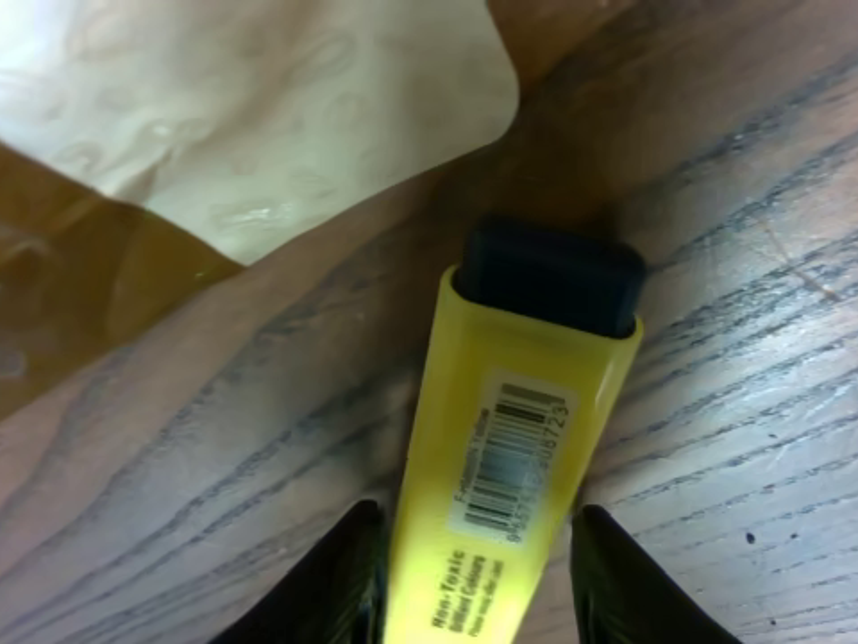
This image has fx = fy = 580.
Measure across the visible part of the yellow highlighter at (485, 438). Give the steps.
True size ≈ 2.4 cm
Endpoints: (415, 425), (589, 458)
Size in the image = √((589 − 415)² + (458 − 425)²) = 177 px
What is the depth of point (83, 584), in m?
0.135
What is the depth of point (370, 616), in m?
0.084
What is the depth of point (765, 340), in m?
0.085
